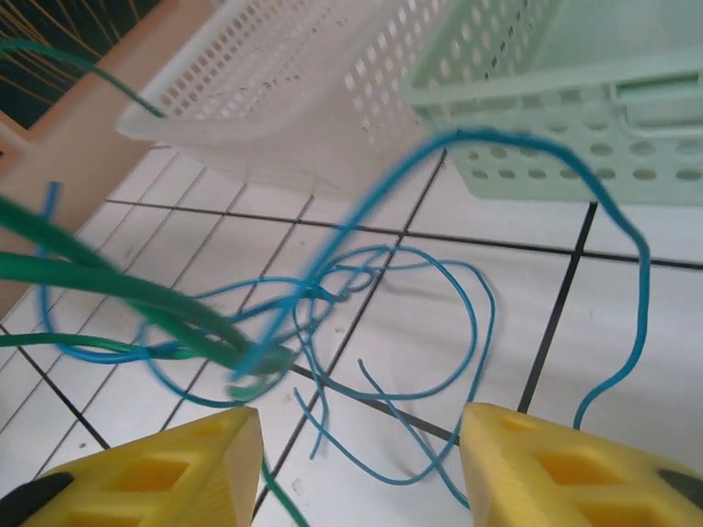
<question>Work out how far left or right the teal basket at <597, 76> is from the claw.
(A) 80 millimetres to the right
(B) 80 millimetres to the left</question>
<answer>(A)</answer>
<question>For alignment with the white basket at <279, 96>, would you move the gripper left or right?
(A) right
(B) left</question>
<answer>(B)</answer>
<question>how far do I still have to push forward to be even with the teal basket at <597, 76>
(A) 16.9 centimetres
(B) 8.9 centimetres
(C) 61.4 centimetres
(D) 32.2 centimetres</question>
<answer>(B)</answer>
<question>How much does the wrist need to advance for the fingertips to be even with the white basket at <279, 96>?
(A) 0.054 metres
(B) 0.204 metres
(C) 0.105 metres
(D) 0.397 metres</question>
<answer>(D)</answer>
